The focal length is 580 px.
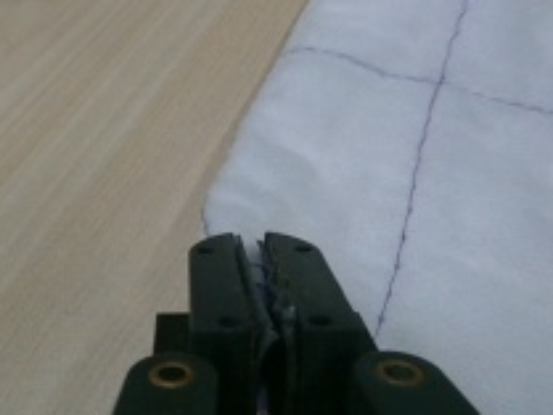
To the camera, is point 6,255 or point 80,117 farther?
point 80,117

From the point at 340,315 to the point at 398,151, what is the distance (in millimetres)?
69

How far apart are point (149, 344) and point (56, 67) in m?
0.092

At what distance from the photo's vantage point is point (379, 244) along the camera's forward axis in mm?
121

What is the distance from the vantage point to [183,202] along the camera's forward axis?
0.143m

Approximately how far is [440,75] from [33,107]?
0.111 metres

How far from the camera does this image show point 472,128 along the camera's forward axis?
0.470ft

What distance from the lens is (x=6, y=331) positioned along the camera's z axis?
0.409 ft

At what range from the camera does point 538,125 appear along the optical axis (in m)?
0.143

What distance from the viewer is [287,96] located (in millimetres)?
151

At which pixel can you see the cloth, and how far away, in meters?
[543,188], 0.129 meters

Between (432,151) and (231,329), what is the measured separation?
0.081 m

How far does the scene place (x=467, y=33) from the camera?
16.8 centimetres

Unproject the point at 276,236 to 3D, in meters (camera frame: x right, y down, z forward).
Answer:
(0.000, 0.005, 0.107)

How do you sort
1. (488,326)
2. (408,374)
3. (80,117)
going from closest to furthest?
1. (408,374)
2. (488,326)
3. (80,117)

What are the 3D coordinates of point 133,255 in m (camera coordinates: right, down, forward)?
(-0.035, 0.012, 0.135)

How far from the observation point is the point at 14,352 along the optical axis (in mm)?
122

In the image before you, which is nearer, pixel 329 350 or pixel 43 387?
pixel 329 350
